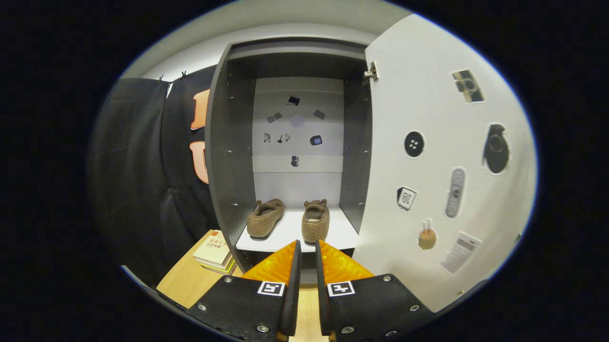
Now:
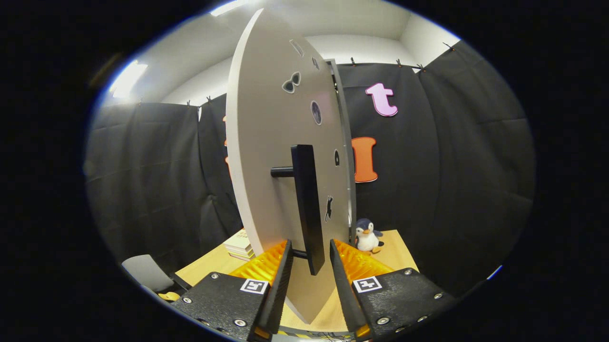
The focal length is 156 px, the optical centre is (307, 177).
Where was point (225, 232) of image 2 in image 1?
[191, 235]
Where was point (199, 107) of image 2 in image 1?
[170, 83]
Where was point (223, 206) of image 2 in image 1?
[185, 203]
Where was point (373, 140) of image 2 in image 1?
hidden
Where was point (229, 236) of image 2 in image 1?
[196, 240]
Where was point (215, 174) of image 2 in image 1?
[177, 162]
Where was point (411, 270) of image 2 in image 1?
on the gripper
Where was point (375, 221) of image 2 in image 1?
hidden
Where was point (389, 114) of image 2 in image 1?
hidden
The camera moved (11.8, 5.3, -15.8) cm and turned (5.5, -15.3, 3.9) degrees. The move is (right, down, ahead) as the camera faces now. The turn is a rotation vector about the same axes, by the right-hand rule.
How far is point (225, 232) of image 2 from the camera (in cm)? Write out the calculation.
In image 1: (191, 235)
Lens distortion: too large to triangulate
Depth by eye ≈ 107.5 cm
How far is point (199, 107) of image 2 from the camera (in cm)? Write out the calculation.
In image 1: (170, 83)
Lens distortion: too large to triangulate
Depth by eye ≈ 98.4 cm
